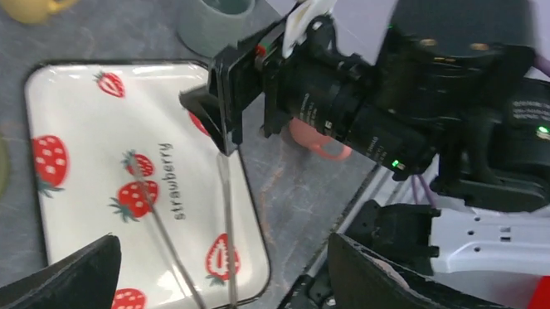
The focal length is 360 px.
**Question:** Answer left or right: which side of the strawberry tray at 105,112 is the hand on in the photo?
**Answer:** Right

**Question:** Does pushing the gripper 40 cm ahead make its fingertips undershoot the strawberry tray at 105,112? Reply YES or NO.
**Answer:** NO

